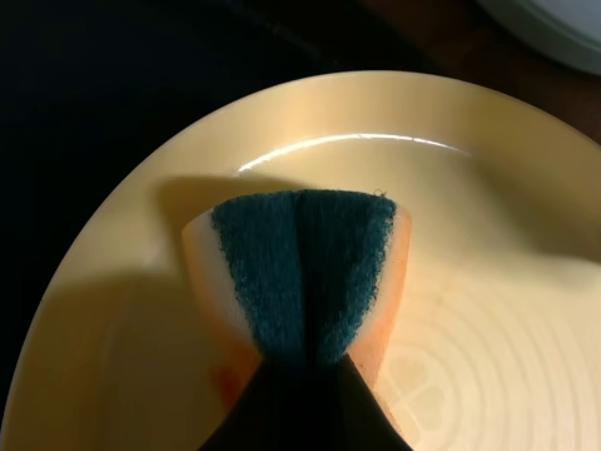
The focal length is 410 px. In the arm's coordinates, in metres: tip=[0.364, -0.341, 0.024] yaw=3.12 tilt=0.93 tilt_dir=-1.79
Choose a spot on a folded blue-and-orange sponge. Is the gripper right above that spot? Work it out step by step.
Folded blue-and-orange sponge: at (302, 282)
Spot straight below the gripper: (300, 370)
Offset right in the picture ≈ -0.004 m
Offset up in the picture ≈ 0.016 m
Picture right, in the arm's axes = (cos(yaw), sin(yaw)) = (cos(3.12), sin(3.12)) = (-1.000, 0.022)
Picture up, in the arm's axes = (-sin(yaw), cos(yaw)) = (-0.022, -1.000)
Move = offset right * picture right + offset up * picture up = -0.004 * (-1.000, 0.022) + 0.016 * (-0.022, -1.000) = (0.004, -0.016) m
Target = tip + move = (0.364, -0.341) + (0.004, -0.016) = (0.368, -0.357) m
Distance to move = sqrt(0.004^2 + (-0.016)^2) = 0.016 m
Lined up (within 0.02 m)? 0.016 < 0.02, so yes
